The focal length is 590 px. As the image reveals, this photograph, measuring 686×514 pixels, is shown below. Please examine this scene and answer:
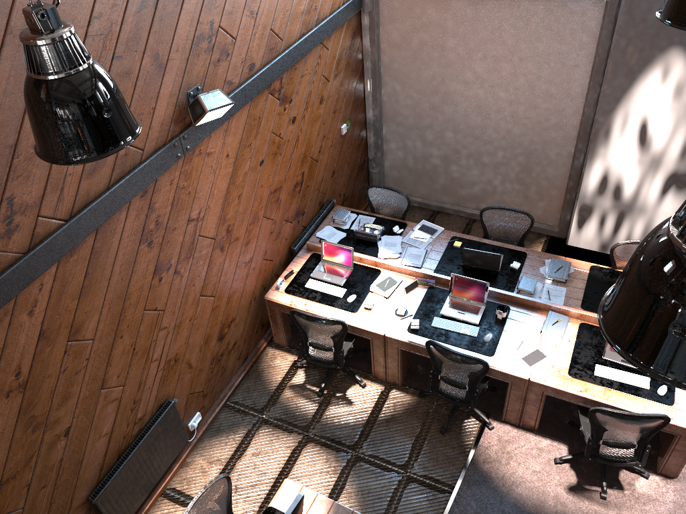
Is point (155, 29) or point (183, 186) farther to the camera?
point (183, 186)

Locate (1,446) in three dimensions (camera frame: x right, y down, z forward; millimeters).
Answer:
(-2164, 1202, 3758)

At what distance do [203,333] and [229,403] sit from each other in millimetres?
1011

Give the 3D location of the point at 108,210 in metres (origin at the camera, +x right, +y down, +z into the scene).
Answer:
(-1.59, -0.32, 4.04)

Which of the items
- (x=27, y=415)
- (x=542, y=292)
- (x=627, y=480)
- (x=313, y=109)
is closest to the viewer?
(x=27, y=415)

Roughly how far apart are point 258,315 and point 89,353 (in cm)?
237

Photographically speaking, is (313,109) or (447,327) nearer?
(447,327)

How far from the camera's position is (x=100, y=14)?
366 centimetres

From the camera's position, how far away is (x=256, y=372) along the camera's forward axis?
21.0 feet

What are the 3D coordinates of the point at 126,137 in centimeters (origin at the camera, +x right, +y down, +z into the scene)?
(-92, -51, 252)

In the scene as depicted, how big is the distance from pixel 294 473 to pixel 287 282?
1.94 m

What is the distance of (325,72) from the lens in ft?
21.4

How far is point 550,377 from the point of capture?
521cm

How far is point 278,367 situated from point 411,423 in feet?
5.16

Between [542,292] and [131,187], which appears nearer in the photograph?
[131,187]

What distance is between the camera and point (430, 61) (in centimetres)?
704

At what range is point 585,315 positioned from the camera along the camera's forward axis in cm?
562

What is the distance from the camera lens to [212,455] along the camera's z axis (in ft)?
18.7

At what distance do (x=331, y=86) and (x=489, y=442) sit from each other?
13.6ft

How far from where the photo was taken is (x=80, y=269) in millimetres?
4005

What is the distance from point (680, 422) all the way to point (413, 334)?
2318mm

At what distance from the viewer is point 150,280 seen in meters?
4.68

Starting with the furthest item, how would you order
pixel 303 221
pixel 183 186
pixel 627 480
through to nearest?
1. pixel 303 221
2. pixel 627 480
3. pixel 183 186
